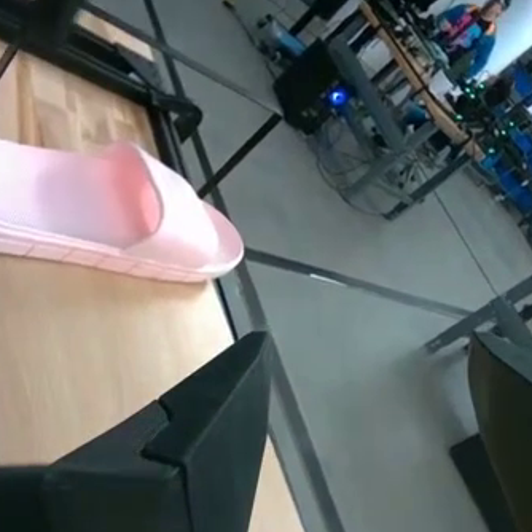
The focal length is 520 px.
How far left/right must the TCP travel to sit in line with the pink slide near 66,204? left by 7.6 inches
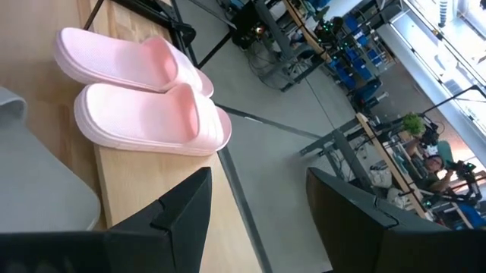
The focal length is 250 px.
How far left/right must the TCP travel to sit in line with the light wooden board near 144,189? left by 4.9 inches
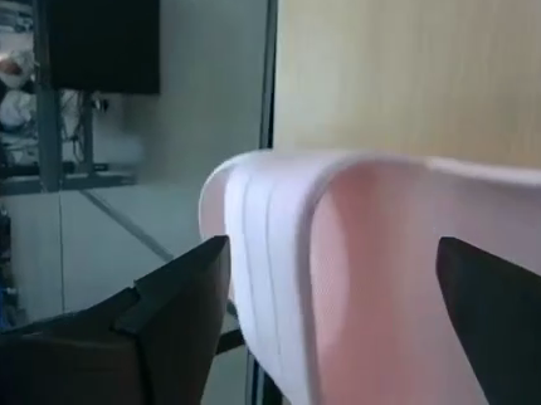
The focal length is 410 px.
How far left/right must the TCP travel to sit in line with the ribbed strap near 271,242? left by 0.7 inches
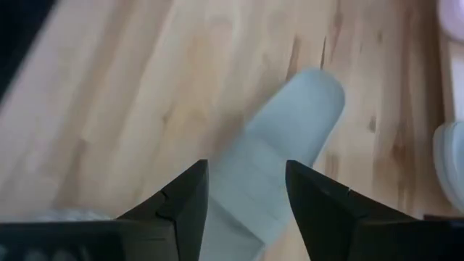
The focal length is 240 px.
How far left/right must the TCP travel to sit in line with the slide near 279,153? right by 1.7 inches
